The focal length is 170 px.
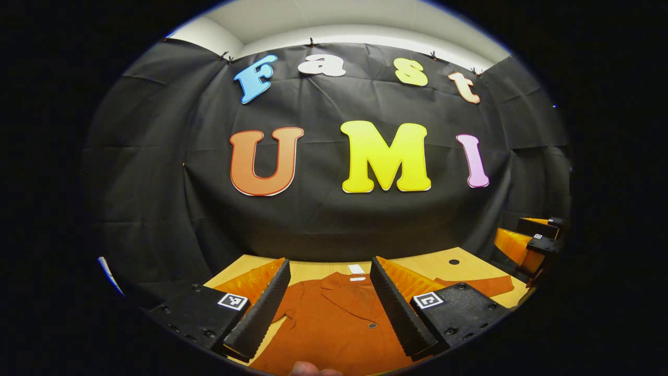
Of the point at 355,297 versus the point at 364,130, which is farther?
the point at 364,130

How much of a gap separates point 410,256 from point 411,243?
0.292 ft

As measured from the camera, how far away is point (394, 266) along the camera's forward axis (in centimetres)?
12.2

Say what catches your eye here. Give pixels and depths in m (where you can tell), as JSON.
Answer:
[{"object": "white tag", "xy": [356, 269], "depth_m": 0.586}, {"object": "rust-orange jacket", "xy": [334, 324]}, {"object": "wooden table", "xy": [417, 263], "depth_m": 0.572}]

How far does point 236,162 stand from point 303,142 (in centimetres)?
29.7

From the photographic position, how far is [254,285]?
0.293ft

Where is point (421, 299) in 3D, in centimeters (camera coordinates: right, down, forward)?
(4.8, 6.5, 6.2)

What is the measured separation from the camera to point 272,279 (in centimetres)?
10.3

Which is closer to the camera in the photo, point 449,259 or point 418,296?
point 418,296

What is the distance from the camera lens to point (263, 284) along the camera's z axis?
0.093 meters

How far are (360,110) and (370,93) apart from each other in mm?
120

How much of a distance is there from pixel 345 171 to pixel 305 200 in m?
0.185

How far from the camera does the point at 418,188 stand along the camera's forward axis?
57.9 centimetres

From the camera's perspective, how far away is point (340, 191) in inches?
23.02

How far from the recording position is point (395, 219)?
0.589 m

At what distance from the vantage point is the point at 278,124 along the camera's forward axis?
606 millimetres

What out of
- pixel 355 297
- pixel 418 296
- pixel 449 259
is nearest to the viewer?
pixel 418 296

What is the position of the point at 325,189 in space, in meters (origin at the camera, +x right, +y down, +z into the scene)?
(-0.025, -0.012, 0.587)
